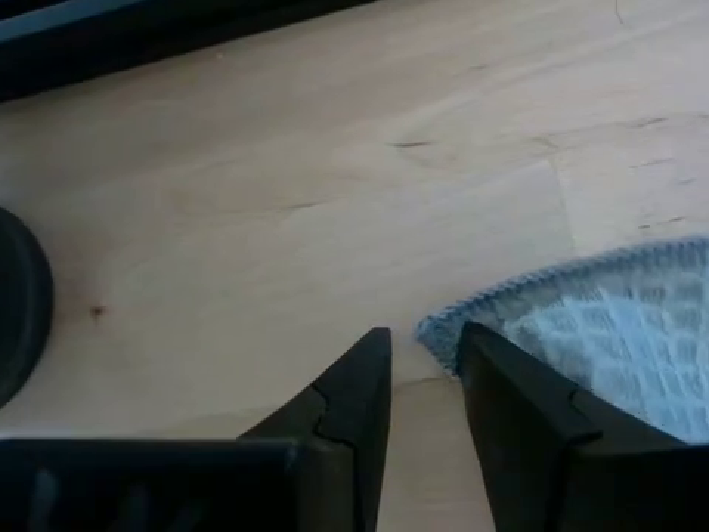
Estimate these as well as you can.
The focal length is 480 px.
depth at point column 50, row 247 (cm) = 13.4
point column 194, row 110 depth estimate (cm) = 13.2
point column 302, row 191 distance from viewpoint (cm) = 12.3
